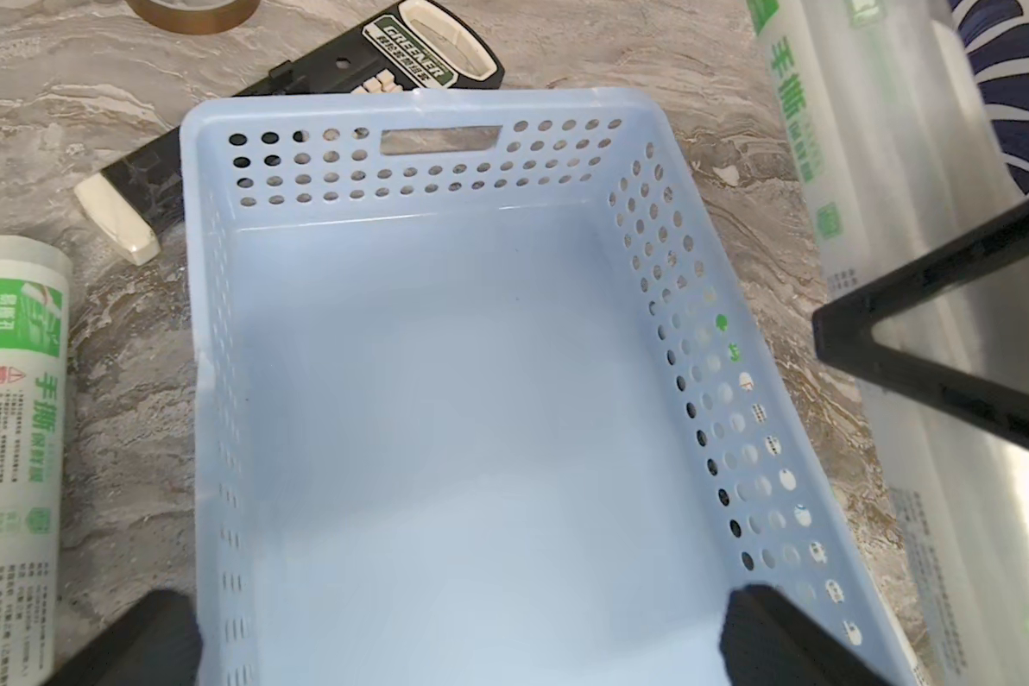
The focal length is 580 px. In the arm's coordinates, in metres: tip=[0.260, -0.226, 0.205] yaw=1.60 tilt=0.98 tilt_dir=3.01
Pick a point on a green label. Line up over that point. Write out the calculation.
Green label: pixel (17, 308)
Spot straight below the gripper: (365, 633)
Offset right in the image ≈ -0.158 m
Offset up in the image ≈ 0.114 m
Image right, in the arm's axes = (cos(yaw), sin(yaw)) = (cos(1.60), sin(1.60)) = (-0.029, 1.000)
Image up, in the arm's axes = (-sin(yaw), cos(yaw)) = (-1.000, -0.029)
Move = offset right · image right + offset up · image up = -0.158 · (-0.029, 1.000) + 0.114 · (-1.000, -0.029) = (-0.109, -0.161) m
Goal = tip + move = (0.260, -0.226) + (-0.109, -0.161) = (0.151, -0.387) m
Distance to move = √((-0.109)² + (-0.161)²) = 0.194 m
Lined up already (within 0.02 m)? 0.194 ≥ 0.02, so no
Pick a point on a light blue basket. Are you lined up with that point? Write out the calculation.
Light blue basket: pixel (506, 459)
Spot straight below the gripper: (365, 633)
Offset right in the image ≈ 0.067 m
Offset up in the image ≈ 0.075 m
Image right, in the arm's axes = (cos(yaw), sin(yaw)) = (cos(1.60), sin(1.60)) = (-0.029, 1.000)
Image up, in the arm's axes = (-sin(yaw), cos(yaw)) = (-1.000, -0.029)
Move = offset right · image right + offset up · image up = 0.067 · (-0.029, 1.000) + 0.075 · (-1.000, -0.029) = (-0.077, 0.065) m
Goal = tip + move = (0.260, -0.226) + (-0.077, 0.065) = (0.183, -0.161) m
Distance to move = √((-0.077)² + 0.065²) = 0.101 m
Lined up (within 0.02 m)? 0.101 ≥ 0.02, so no
